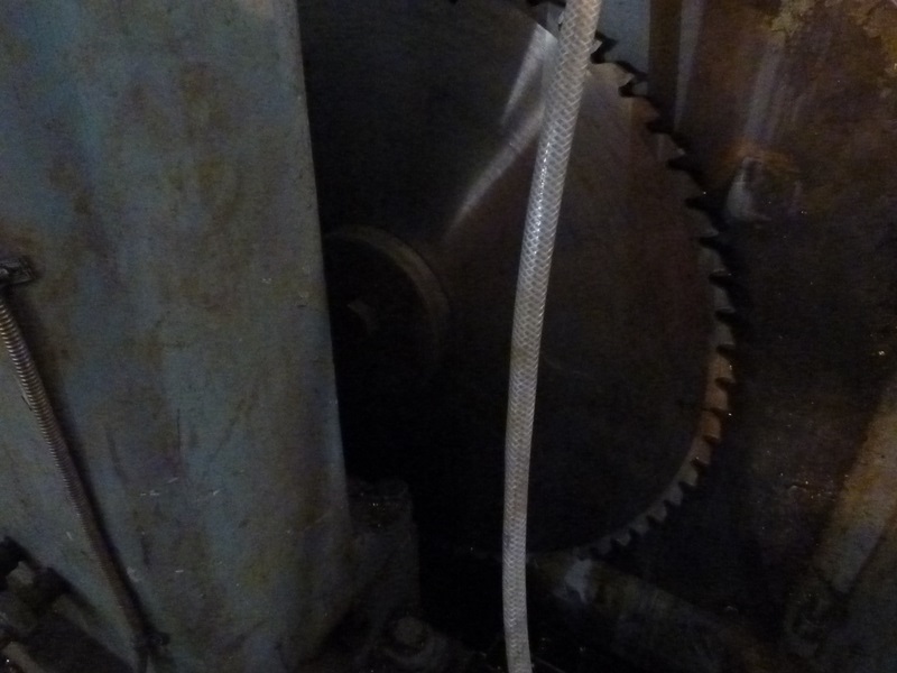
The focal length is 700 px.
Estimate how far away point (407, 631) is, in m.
0.682
